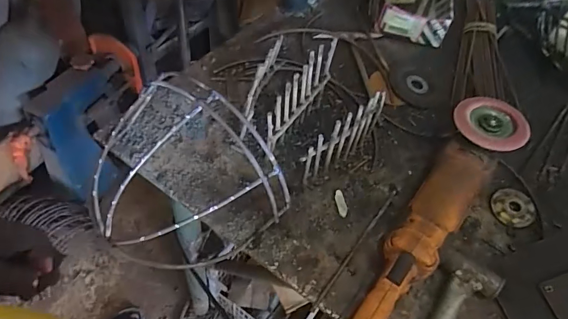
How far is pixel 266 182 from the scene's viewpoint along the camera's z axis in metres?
0.432

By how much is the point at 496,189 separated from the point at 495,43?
1.033 feet

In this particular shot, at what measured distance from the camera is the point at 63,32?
1.189 meters

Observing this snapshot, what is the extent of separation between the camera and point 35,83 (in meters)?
1.168

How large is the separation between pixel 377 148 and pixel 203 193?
259 millimetres

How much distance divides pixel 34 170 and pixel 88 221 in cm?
26.0

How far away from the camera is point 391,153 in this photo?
58.0 cm

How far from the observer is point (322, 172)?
1.782 ft

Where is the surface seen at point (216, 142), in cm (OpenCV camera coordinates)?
(-9.4, -2.3, 54.8)

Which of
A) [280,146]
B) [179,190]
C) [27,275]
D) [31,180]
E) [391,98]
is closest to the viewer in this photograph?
[27,275]

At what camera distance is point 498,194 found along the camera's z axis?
21.49 inches

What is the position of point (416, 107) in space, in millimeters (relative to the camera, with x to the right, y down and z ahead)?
(213, -84, 638)

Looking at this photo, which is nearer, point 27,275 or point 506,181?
point 27,275

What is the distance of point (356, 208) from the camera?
0.524 metres

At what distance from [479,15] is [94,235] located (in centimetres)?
125.2

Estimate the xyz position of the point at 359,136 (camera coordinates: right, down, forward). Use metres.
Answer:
(0.104, -0.032, 0.550)

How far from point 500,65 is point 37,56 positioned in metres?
1.147

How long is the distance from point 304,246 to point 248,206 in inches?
3.34

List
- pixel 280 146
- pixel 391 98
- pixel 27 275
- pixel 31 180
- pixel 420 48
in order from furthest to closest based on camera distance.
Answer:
pixel 31 180 → pixel 420 48 → pixel 391 98 → pixel 280 146 → pixel 27 275

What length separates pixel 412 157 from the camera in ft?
1.911

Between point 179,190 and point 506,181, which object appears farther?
point 506,181

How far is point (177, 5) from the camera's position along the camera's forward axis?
1.302 metres
